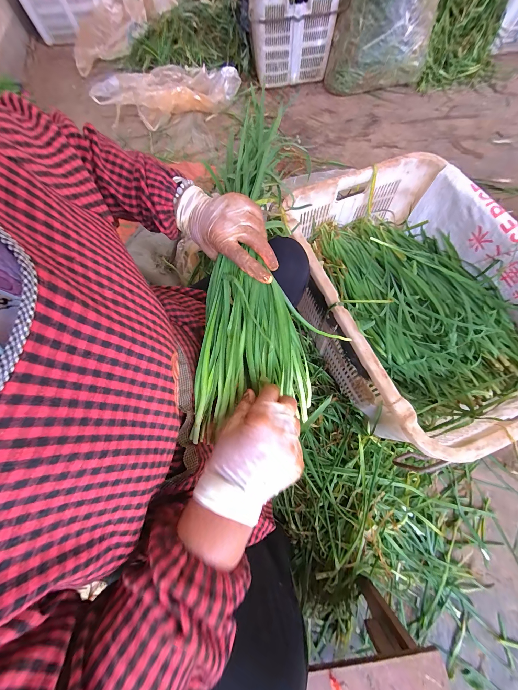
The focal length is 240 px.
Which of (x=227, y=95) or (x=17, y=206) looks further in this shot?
(x=227, y=95)

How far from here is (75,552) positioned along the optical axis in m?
0.158

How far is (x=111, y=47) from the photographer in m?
1.491

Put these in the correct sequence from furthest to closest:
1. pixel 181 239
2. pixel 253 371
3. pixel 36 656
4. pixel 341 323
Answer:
pixel 181 239 > pixel 341 323 > pixel 253 371 > pixel 36 656

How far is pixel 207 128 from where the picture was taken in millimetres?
1251

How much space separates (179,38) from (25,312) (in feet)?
6.596

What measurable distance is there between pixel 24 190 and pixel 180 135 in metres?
1.486

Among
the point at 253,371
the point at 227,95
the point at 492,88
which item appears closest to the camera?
the point at 253,371

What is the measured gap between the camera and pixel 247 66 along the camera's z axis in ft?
4.513

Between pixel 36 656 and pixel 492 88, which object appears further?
pixel 492 88

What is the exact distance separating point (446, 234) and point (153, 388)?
0.886 m

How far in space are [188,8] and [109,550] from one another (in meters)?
2.373

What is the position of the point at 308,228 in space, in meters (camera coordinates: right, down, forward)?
(0.148, -0.352, 0.715)

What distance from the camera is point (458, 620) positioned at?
22.51 inches

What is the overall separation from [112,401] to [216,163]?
1343mm

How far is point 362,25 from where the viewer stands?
1.117 metres

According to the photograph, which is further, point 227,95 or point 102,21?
point 102,21

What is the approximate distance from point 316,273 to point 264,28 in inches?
57.99

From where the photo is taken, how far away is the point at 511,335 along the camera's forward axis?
53.7 centimetres

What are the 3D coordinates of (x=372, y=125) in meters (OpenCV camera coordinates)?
(0.595, -1.154, 1.246)

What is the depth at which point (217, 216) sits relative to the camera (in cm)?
31.3

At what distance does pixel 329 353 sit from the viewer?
26.25 inches

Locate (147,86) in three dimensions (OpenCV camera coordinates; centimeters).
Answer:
(-61.6, -142.9, 131.4)
